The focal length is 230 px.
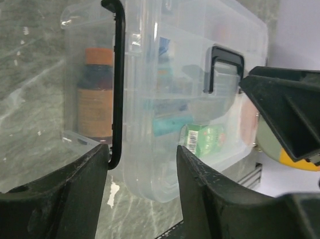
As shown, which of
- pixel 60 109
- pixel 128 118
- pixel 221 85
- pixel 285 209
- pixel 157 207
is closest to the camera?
pixel 285 209

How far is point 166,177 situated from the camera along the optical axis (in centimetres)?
17.6

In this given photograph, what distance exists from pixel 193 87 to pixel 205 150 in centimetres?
7.2

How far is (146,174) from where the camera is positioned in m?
0.154

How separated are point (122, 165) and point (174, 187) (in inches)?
2.12

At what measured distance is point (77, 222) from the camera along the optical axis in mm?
88

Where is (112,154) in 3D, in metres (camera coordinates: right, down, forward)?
(-0.032, 0.023, 0.150)

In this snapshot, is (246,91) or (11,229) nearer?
(11,229)

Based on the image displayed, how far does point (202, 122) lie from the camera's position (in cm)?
21.0

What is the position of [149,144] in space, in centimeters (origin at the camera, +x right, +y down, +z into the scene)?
(-0.7, 1.7, 15.3)

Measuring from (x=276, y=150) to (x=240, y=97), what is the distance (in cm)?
39.2

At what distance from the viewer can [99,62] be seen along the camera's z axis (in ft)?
0.729

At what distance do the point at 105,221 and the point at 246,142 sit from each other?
0.732ft

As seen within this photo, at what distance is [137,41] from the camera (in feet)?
0.444

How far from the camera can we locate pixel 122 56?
5.39 inches

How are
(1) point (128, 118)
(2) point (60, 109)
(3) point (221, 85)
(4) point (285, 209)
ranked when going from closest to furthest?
(4) point (285, 209) < (1) point (128, 118) < (3) point (221, 85) < (2) point (60, 109)

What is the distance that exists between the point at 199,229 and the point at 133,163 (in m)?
0.072

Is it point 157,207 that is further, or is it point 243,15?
point 157,207

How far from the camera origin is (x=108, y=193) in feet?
1.000

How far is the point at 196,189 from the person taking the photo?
0.092 m

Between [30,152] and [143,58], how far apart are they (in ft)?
0.531

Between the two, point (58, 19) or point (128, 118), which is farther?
point (58, 19)

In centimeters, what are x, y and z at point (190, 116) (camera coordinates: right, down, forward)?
(2.6, -0.3, 19.2)
